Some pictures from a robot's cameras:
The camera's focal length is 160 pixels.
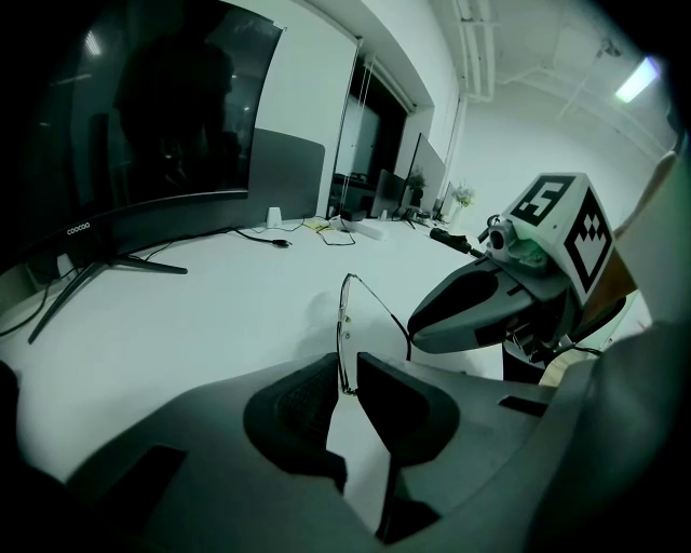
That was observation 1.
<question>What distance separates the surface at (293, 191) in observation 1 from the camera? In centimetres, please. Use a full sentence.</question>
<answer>Along the camera's viewing axis, the surface at (293, 191) in observation 1 is 44.7 centimeters out.</answer>
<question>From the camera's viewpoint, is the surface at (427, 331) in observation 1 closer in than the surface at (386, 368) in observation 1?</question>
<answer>No</answer>
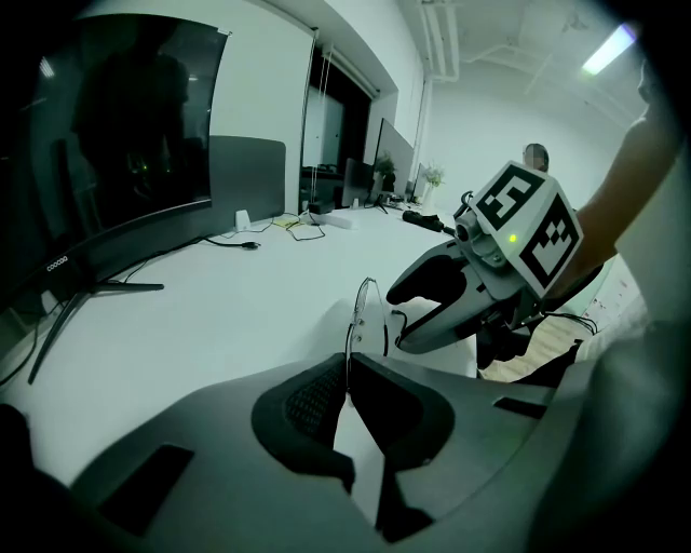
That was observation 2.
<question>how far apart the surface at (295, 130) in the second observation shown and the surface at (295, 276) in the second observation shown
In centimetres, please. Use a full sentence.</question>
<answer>The surface at (295, 130) in the second observation shown and the surface at (295, 276) in the second observation shown sit about 82.4 centimeters from each other.</answer>
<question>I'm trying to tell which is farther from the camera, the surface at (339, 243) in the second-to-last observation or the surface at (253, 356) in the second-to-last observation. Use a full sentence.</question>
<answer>Of the surface at (339, 243) in the second-to-last observation and the surface at (253, 356) in the second-to-last observation, the one sitting further away is the surface at (339, 243) in the second-to-last observation.</answer>
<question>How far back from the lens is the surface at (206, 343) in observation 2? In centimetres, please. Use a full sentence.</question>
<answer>In camera coordinates, the surface at (206, 343) in observation 2 has a depth of 14.8 centimeters.</answer>
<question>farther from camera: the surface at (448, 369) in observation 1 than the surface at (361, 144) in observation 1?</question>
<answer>No</answer>
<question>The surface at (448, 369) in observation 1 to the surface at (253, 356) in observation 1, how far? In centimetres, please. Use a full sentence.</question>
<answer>The surface at (448, 369) in observation 1 and the surface at (253, 356) in observation 1 sit about 22.5 centimeters from each other.</answer>
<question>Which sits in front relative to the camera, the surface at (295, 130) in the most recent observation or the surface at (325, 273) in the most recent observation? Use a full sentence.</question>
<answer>For the surface at (295, 130) in the most recent observation versus the surface at (325, 273) in the most recent observation, closer to the camera is the surface at (325, 273) in the most recent observation.</answer>
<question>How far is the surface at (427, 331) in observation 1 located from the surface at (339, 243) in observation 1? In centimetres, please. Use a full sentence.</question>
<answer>The surface at (427, 331) in observation 1 and the surface at (339, 243) in observation 1 are 35.2 centimeters apart.</answer>
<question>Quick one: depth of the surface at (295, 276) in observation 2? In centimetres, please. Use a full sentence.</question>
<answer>The distance from the camera to the surface at (295, 276) in observation 2 is 28.0 centimeters.</answer>
